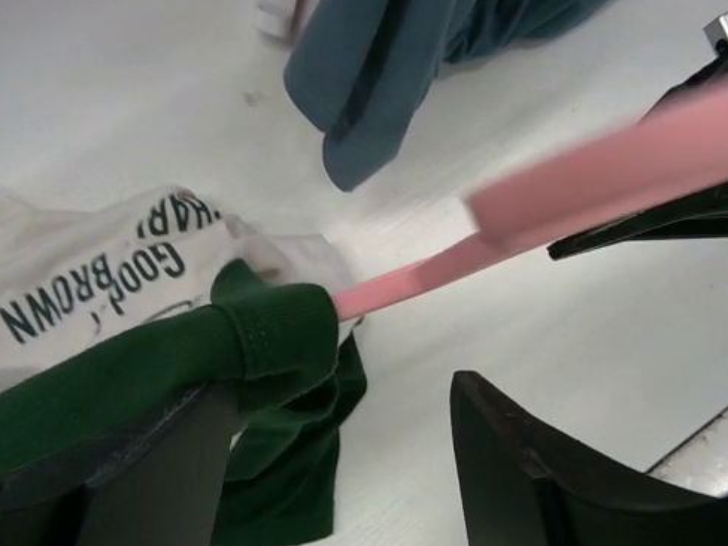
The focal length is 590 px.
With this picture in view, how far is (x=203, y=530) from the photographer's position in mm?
121

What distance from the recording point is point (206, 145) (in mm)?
471

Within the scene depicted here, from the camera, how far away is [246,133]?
1.564 feet

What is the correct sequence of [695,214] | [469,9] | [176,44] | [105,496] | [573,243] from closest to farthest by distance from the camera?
1. [105,496]
2. [695,214]
3. [573,243]
4. [469,9]
5. [176,44]

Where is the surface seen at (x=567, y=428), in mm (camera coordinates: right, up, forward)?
(170, -130, 478)

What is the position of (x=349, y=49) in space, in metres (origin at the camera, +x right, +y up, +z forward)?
(-0.007, 0.113, 0.306)

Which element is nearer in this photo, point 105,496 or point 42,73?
point 105,496

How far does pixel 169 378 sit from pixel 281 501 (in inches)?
12.61

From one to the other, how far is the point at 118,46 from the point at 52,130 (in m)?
0.085

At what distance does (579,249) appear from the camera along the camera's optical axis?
0.197 metres

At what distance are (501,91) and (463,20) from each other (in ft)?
0.280

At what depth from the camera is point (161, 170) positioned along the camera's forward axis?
464 mm

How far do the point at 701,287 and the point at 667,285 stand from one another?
0.033m

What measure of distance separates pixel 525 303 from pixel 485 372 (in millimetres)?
67

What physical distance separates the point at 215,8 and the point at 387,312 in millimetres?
285

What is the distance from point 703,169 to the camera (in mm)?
102

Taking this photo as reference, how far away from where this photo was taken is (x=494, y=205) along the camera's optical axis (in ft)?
0.385

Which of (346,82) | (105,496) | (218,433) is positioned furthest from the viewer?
(346,82)

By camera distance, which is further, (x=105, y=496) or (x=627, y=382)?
(x=627, y=382)

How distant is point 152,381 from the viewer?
139 millimetres

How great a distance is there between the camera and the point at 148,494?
0.090m

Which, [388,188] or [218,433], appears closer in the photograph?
[218,433]

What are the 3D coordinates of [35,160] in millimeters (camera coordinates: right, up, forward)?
(-255, 87, 454)
